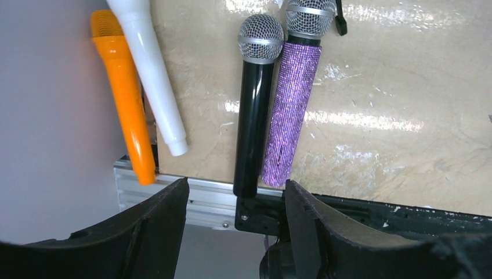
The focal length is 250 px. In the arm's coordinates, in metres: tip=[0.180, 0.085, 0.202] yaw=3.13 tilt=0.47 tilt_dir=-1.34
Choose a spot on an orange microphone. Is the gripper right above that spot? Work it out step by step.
Orange microphone: at (108, 38)
Going straight down, the gripper lands at: (258, 111)
Offset right in the picture ≈ -0.175 m
Offset up in the picture ≈ 0.080 m
Picture right, in the arm's axes = (cos(yaw), sin(yaw)) = (cos(3.13), sin(3.13)) = (-1.000, 0.012)
Picture up, in the arm's axes = (-sin(yaw), cos(yaw)) = (-0.012, -1.000)
Move = offset right × picture right + offset up × picture up = -0.175 × (-1.000, 0.012) + 0.080 × (-0.012, -1.000) = (0.174, -0.082) m
Goal = tip + move = (0.180, 0.085) + (0.174, -0.082) = (0.354, 0.003) m
Distance to move = √(0.174² + (-0.082)²) = 0.192 m
Lined up (within 0.02 m)? 0.192 ≥ 0.02, so no
